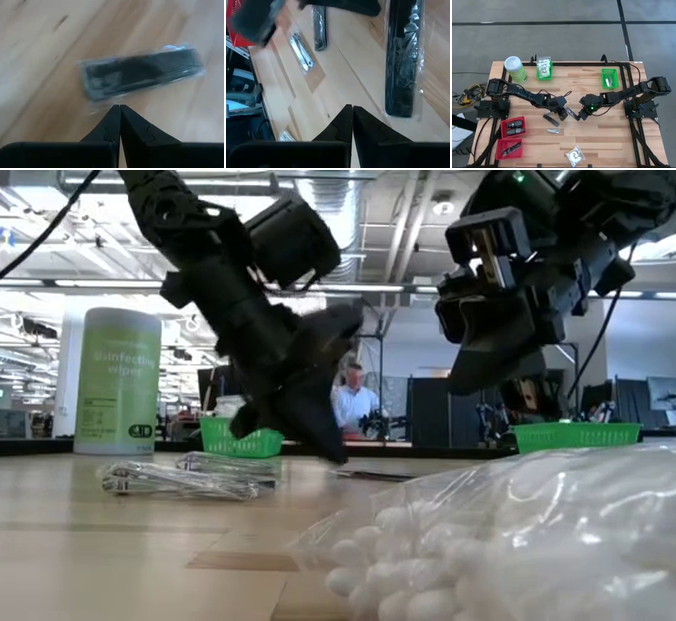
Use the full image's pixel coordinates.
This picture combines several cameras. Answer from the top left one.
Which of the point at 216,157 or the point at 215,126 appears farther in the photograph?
the point at 215,126

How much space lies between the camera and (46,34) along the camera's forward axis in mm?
106

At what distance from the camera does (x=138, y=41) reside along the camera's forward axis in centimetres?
13.9

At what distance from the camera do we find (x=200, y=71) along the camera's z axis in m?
0.168

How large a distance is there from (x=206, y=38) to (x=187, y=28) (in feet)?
0.107

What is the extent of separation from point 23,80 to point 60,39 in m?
0.039

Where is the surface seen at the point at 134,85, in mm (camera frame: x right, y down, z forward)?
(19, 1, 130)

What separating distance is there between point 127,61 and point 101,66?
25mm

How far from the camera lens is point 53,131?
0.322 feet

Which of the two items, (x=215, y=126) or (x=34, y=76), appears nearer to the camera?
(x=34, y=76)

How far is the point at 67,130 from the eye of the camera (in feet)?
0.334

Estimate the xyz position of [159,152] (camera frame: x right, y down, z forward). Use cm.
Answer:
(1.4, 2.1, 4.5)

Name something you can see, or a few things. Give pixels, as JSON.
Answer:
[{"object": "clear wrapper", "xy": [140, 72]}]

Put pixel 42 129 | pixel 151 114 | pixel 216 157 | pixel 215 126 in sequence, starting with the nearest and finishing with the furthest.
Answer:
pixel 216 157 < pixel 42 129 < pixel 151 114 < pixel 215 126

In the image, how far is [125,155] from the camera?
0.086 meters

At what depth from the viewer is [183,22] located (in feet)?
0.555

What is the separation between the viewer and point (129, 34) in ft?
0.446

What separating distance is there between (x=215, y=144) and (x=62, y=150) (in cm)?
3.6
